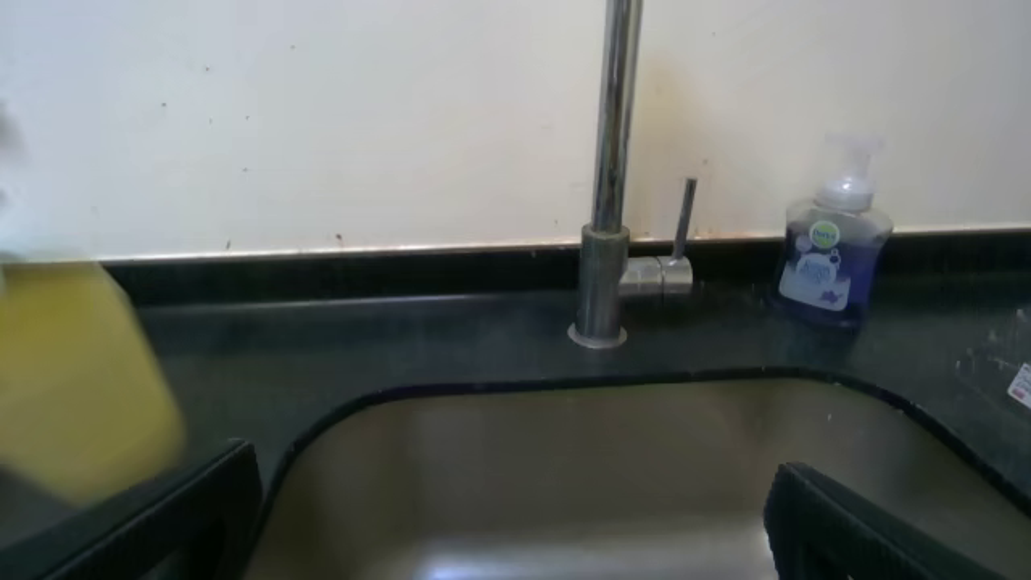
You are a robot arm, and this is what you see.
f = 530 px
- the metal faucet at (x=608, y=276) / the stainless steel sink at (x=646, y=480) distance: 0.15 m
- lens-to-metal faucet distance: 0.40 m
